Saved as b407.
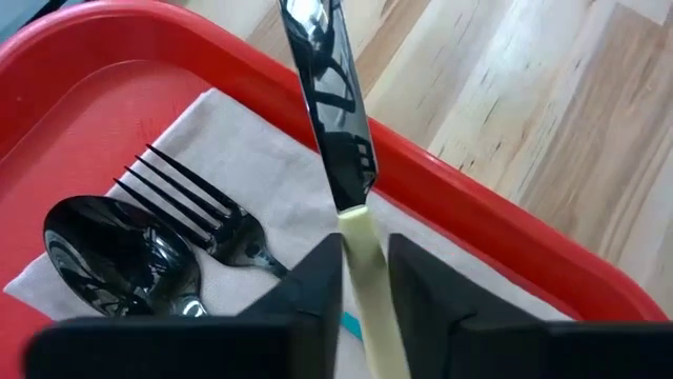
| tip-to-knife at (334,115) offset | left 1.1 centimeters / up 4.3 centimeters / forward 0.2 centimeters |
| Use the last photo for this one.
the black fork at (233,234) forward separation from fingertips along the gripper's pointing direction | 4.5 centimeters |
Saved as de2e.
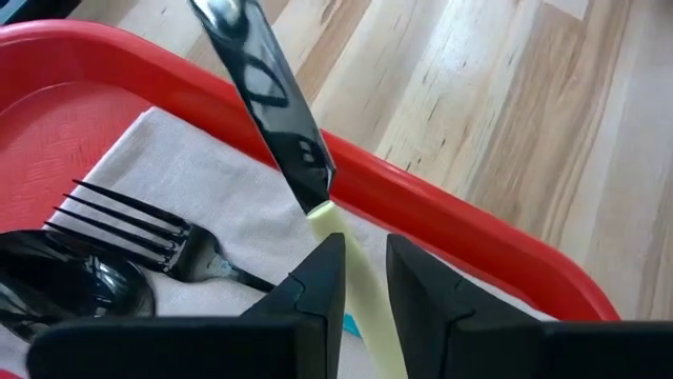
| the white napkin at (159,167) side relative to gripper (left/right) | left |
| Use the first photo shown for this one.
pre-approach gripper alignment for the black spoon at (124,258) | left 9.6 centimeters / down 1.5 centimeters |
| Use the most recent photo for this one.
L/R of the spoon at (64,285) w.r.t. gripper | left |
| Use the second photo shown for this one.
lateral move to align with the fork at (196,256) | left 7.5 centimeters |
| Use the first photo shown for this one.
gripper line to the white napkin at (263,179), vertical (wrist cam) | up 0.5 centimeters |
